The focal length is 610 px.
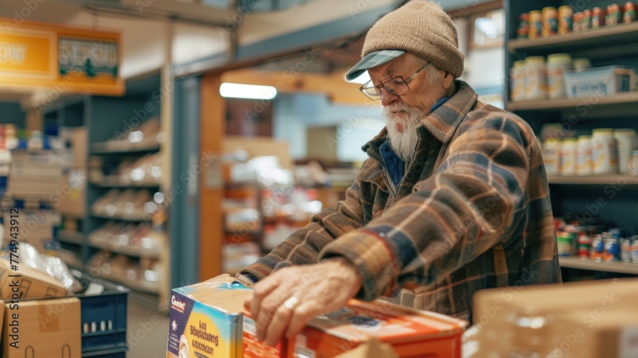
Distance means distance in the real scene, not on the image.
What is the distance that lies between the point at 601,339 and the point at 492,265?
76 cm

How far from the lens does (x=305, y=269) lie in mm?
1153

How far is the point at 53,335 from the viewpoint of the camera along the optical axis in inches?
76.4

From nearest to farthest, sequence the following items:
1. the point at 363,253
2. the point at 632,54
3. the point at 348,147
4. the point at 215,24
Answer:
the point at 363,253 → the point at 632,54 → the point at 215,24 → the point at 348,147

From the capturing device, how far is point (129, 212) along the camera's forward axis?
780 centimetres

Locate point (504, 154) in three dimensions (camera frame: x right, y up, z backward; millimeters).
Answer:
(423, 56, -1396)

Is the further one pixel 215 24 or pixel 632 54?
pixel 215 24

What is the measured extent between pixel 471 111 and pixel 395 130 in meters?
0.27

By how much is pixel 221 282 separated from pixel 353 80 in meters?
0.72

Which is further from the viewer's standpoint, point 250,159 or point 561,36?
point 250,159

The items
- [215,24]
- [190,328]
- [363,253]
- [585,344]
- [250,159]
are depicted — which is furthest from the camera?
[250,159]

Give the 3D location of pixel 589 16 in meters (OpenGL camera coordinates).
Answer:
(1.39, 0.83, -3.14)

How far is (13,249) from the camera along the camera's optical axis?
2160mm

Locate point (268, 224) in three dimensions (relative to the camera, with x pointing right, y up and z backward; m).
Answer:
(-0.60, -0.54, -7.24)

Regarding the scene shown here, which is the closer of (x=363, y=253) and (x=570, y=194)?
(x=363, y=253)

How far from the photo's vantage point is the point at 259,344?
1.24m

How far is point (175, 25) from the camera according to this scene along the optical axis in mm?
6570

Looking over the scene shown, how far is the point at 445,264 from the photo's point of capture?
47.0 inches

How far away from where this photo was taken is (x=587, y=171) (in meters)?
3.15

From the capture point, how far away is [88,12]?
6.84 m

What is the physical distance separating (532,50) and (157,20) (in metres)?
3.97

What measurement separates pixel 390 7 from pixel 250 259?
3.71 metres

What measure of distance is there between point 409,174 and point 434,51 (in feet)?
1.23
